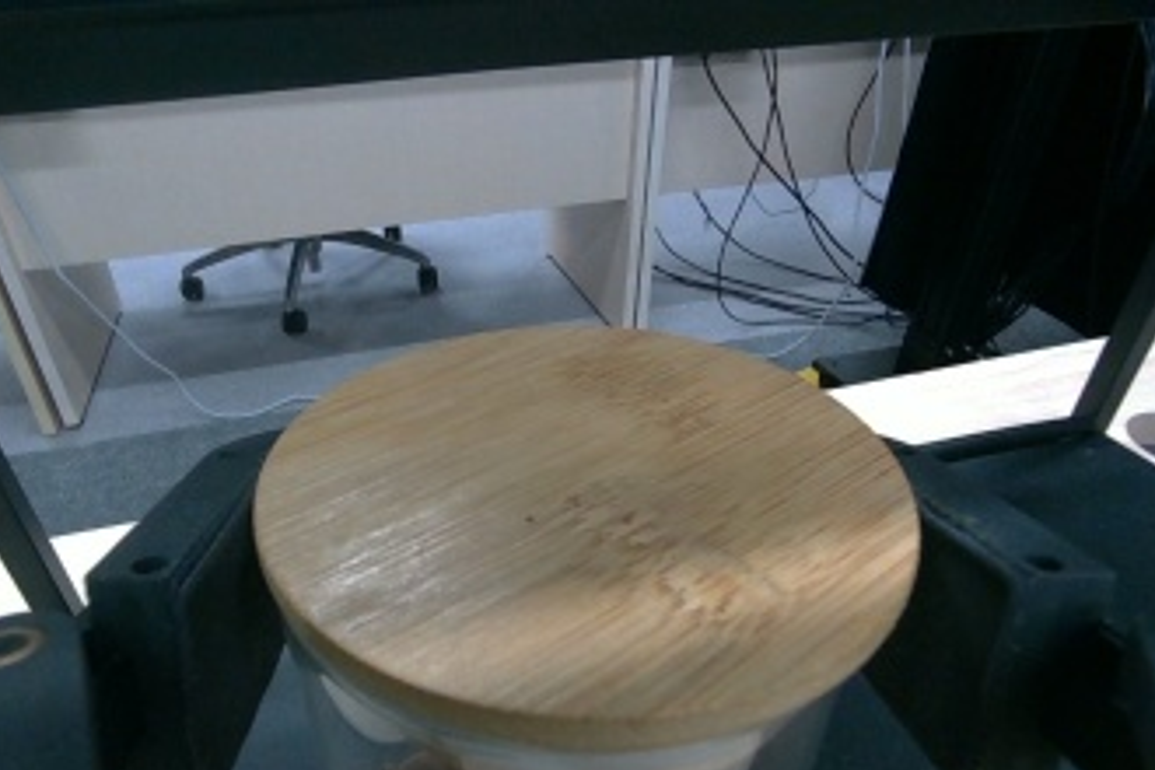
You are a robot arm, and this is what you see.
Question: Across, is the wooden lid at (586, 523) bigger than 94mm?
Answer: No.

